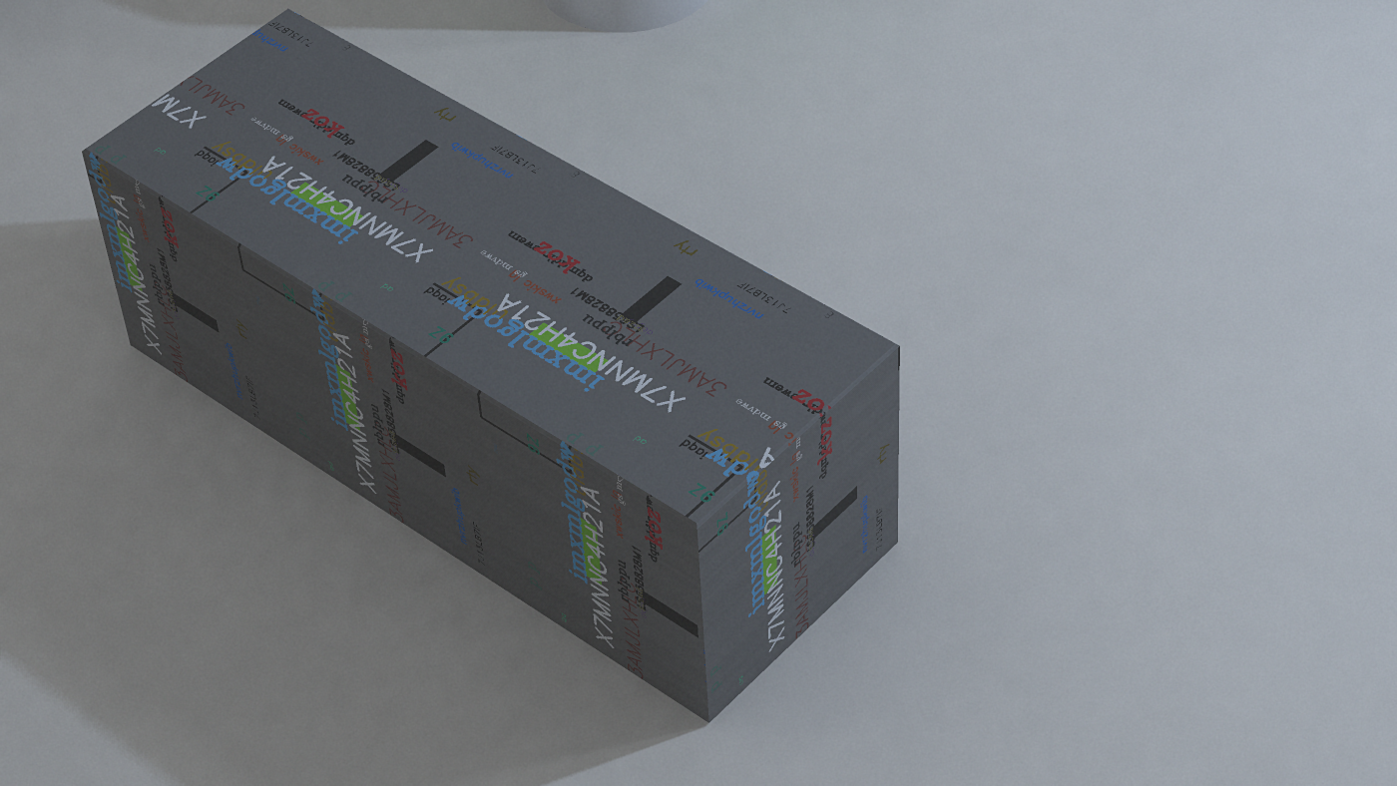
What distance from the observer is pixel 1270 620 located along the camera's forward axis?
730 millimetres

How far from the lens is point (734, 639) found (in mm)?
704

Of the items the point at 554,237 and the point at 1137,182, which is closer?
the point at 554,237

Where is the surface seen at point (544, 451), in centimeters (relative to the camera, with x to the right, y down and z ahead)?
(-3.6, 1.4, 69.0)

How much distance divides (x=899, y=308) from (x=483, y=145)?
0.425 feet

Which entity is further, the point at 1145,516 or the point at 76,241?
the point at 76,241

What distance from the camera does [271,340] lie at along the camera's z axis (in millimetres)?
753

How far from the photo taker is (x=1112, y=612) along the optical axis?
73.4 cm

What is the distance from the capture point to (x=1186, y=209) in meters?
0.835

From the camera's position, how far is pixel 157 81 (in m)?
0.893

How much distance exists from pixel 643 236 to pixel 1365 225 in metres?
0.222

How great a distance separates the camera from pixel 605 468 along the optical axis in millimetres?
677

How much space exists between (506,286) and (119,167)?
0.112 meters

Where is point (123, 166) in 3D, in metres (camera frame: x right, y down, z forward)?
(-0.147, -0.058, 0.757)

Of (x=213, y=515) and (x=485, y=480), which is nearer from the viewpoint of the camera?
(x=485, y=480)

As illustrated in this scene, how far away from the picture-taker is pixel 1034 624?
73.2 centimetres

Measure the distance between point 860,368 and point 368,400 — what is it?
0.415ft
